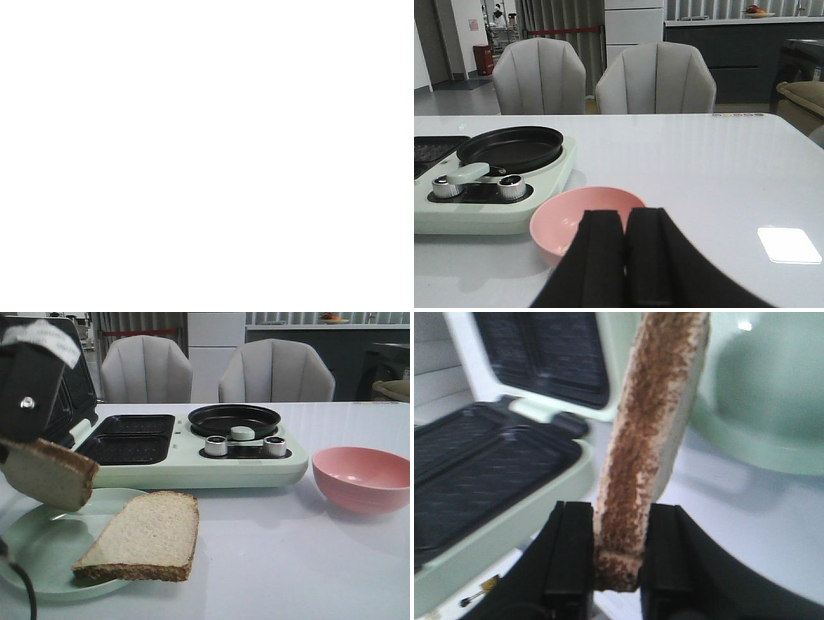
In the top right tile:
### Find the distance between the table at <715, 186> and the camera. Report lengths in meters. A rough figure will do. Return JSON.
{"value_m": 0.52}

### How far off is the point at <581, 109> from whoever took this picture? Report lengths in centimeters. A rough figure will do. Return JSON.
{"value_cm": 171}

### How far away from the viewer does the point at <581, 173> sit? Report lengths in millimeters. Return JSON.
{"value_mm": 574}

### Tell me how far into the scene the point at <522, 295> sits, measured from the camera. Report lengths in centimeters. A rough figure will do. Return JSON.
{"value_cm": 33}

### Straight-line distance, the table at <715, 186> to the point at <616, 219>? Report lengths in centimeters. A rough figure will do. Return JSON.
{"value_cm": 44}

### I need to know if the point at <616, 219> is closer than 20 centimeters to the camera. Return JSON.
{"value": true}

